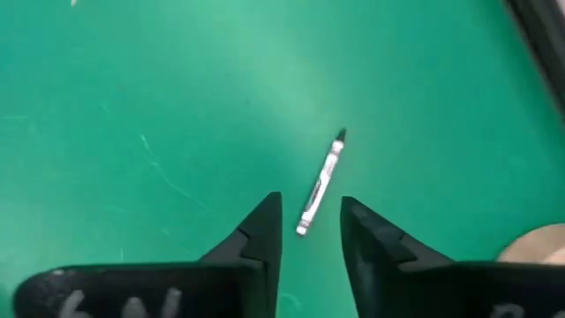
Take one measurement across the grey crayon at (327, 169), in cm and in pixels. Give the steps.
Physical size ≈ 8.6 cm
Endpoints: (299, 235), (345, 129)
Size in the image = √((345 - 299)² + (235 - 129)²) = 116 px
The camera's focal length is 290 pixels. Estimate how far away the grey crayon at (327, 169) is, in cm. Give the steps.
Depth = focal length · physical size / size in the image = 290 · 8.6 / 116 = 21.5 cm
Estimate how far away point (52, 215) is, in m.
0.22
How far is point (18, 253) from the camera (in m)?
0.22
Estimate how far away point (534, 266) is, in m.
0.04
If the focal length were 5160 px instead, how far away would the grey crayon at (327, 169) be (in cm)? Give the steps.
Depth = focal length · physical size / size in the image = 5160 · 8.6 / 116 = 382.6 cm
